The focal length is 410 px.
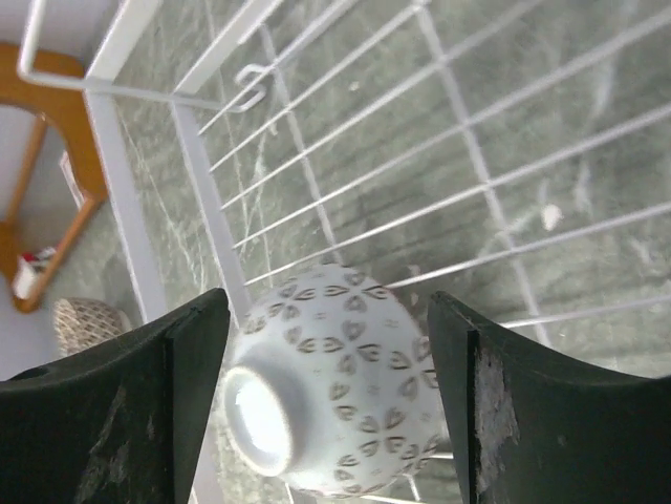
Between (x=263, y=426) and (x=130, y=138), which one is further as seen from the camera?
(x=130, y=138)

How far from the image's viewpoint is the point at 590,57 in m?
0.167

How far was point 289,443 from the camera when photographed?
16.1cm

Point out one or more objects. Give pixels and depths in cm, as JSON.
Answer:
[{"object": "grey-patterned bowl", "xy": [337, 387], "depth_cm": 16.4}]

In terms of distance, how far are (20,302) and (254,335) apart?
2.675 ft

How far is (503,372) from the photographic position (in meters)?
0.085

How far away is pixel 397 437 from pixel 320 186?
6.41 inches

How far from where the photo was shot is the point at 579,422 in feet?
0.194

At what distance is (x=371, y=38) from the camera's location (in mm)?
233

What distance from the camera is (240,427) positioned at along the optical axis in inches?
7.28

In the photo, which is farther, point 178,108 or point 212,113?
point 212,113

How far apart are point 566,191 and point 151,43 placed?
390 millimetres

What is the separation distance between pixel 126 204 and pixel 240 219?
0.371ft

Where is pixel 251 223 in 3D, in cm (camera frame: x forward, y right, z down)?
(32.6, -7.3, -2.0)

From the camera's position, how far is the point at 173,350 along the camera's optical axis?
9.6cm

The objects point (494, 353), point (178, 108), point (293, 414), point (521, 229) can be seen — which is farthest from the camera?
point (178, 108)

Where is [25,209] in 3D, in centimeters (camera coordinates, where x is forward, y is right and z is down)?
(73.4, -57.2, -7.1)

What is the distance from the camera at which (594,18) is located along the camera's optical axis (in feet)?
0.538
